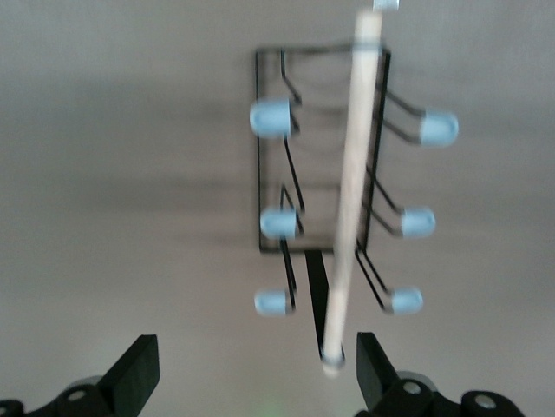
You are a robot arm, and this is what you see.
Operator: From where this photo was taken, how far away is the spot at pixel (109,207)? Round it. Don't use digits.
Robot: Thirty-nine centimetres.
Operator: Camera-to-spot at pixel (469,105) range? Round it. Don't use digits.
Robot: Thirty-five centimetres.
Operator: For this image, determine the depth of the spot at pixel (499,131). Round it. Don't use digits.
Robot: Thirty-six centimetres.
